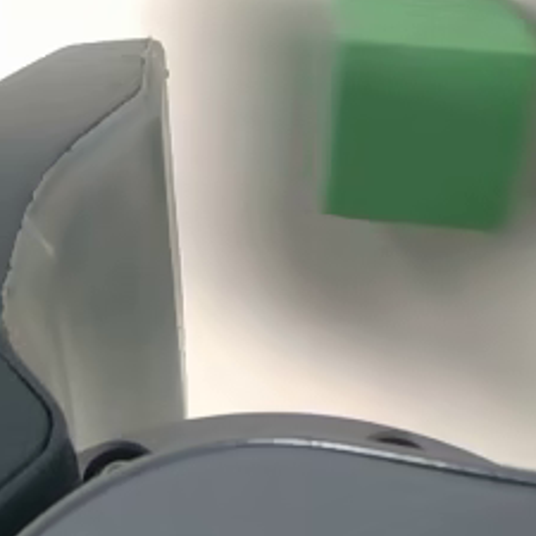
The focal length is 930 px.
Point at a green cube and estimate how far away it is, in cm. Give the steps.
Pixel: (437, 72)
Endpoints: (332, 103), (529, 116)
Size in the image = sqrt((529 - 332)^2 + (116 - 103)^2) = 197 px
True size ≈ 3.8 cm
Distance from the camera = focal length * true size / size in the image = 930 * 3.8 / 197 = 17.9 cm
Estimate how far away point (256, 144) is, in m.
0.239
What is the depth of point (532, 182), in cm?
23.0
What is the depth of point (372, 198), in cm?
19.4
